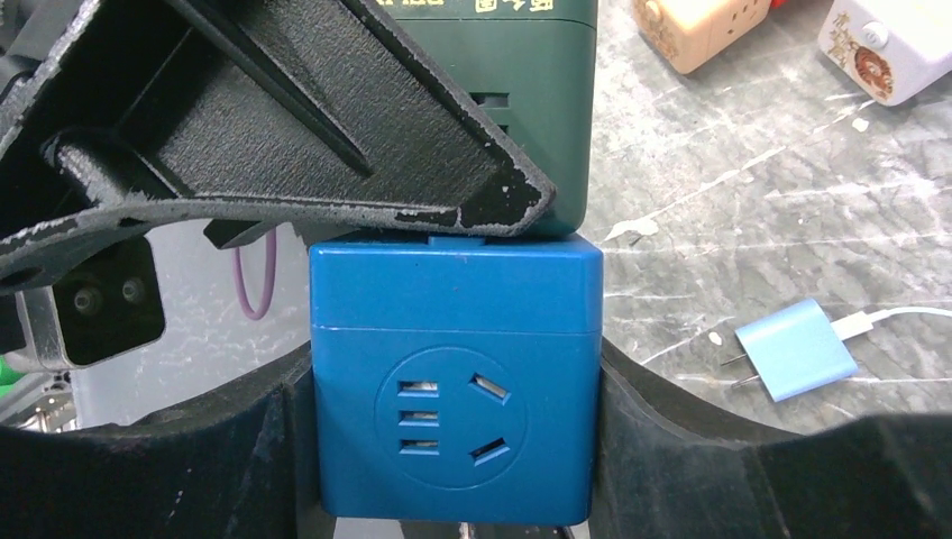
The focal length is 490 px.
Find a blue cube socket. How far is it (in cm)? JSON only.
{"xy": [457, 319], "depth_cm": 9.4}
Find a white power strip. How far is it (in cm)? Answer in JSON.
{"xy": [884, 36], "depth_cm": 22.3}
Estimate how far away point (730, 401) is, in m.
0.284
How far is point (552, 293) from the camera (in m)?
0.093
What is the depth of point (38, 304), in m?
0.145
